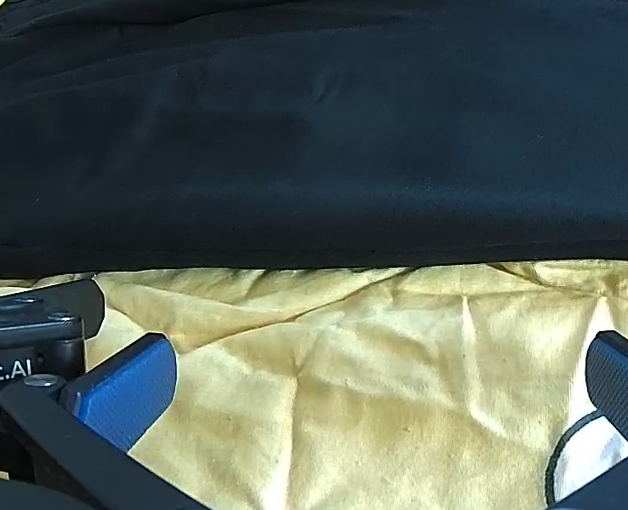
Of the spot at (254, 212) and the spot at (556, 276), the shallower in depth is the spot at (556, 276).
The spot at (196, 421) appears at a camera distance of 17.8 centimeters.
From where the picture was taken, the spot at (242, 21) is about 31.5 centimeters away.
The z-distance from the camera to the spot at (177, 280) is 22.1 centimeters.
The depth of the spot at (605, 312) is 16.2 centimeters.
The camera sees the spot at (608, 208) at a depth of 17.7 centimeters.
